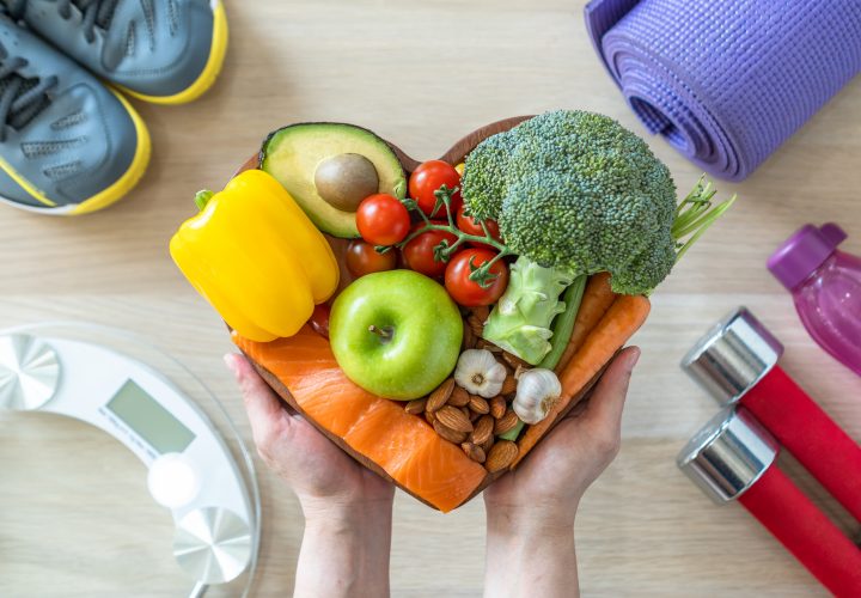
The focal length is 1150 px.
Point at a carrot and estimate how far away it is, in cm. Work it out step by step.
Position in the image: (590, 361)
Edge pixels: (512, 467), (640, 296)
Span in the image = sqrt((640 - 512)^2 + (467 - 296)^2) = 214 px
Actual span ≈ 12.5 cm
Distance = focal length * actual span / span in the image = 1150 * 12.5 / 214 = 67.2 cm
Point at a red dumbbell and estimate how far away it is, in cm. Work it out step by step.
Position in the image: (775, 401)
Edge pixels: (710, 331), (859, 520)
Span in the image = sqrt((859 - 710)^2 + (520 - 331)^2) = 241 px
Actual span ≈ 16.2 cm
Distance = focal length * actual span / span in the image = 1150 * 16.2 / 241 = 77.3 cm
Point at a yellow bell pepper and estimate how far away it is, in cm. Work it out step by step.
Position in the image: (256, 257)
Edge pixels: (203, 191), (306, 321)
Span in the image = sqrt((306 - 203)^2 + (321 - 191)^2) = 166 px
Actual span ≈ 9.4 cm
Distance = focal length * actual span / span in the image = 1150 * 9.4 / 166 = 65.1 cm
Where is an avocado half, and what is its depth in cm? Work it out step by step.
Position in the image: (318, 151)
Edge pixels: (261, 151), (405, 187)
Span in the image = sqrt((405 - 261)^2 + (187 - 151)^2) = 148 px
Actual span ≈ 8.8 cm
Distance = focal length * actual span / span in the image = 1150 * 8.8 / 148 = 68.4 cm
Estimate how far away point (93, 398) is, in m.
0.784
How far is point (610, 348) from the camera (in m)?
0.673
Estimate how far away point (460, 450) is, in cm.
67.0
